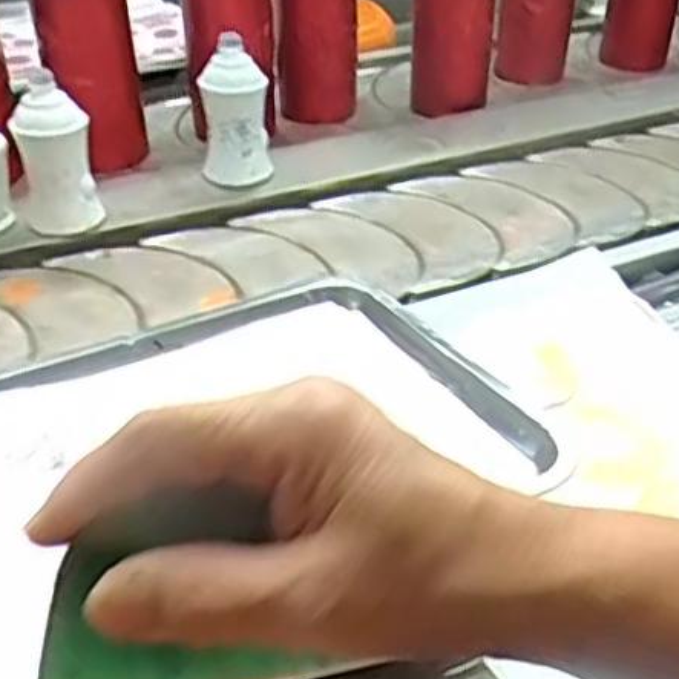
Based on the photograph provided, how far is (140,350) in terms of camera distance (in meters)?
0.607

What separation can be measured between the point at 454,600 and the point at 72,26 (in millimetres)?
774

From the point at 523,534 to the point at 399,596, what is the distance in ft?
0.116

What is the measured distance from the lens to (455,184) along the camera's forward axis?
893mm

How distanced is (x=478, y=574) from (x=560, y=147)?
2.667 feet

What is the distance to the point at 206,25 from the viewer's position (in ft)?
3.077

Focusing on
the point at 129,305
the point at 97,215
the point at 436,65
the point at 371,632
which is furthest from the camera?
the point at 436,65

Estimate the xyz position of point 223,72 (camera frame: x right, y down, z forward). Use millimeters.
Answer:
(-99, -226, 820)

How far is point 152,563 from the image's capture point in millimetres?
228

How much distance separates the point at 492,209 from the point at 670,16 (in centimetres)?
48.7

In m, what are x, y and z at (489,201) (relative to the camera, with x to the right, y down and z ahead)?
(0.138, -0.126, 0.875)

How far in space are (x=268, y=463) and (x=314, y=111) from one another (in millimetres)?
863

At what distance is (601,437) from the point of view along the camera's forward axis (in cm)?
59.6

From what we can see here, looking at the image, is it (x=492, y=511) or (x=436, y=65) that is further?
(x=436, y=65)

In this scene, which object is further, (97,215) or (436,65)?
(436,65)

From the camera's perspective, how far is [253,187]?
85.4cm

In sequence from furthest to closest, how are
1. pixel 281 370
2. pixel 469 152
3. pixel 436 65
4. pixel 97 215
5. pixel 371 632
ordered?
pixel 436 65 > pixel 469 152 > pixel 97 215 > pixel 281 370 > pixel 371 632

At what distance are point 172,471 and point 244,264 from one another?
55.5cm

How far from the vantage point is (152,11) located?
4.028 ft

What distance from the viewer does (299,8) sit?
976mm

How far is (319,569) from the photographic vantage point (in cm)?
21.6

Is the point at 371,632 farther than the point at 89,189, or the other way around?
the point at 89,189

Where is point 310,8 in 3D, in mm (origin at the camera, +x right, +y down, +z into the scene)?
(-29, -333, 973)
